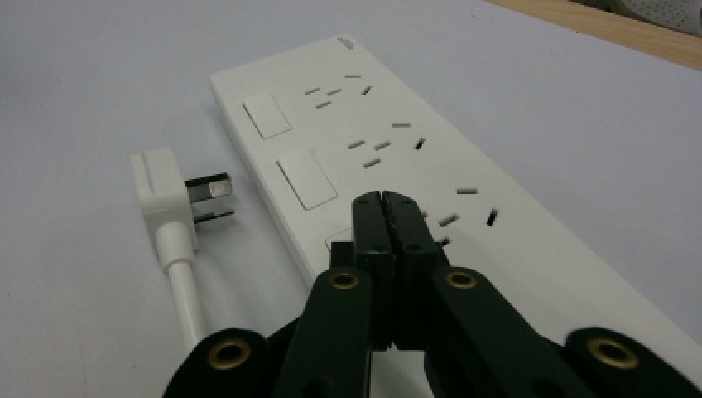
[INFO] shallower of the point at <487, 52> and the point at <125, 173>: the point at <125, 173>
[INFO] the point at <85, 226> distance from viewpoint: 161 mm
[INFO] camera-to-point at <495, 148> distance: 183 mm
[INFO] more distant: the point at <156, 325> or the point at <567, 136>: the point at <567, 136>
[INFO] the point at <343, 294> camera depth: 67 mm
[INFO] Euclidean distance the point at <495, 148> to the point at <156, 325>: 171 mm
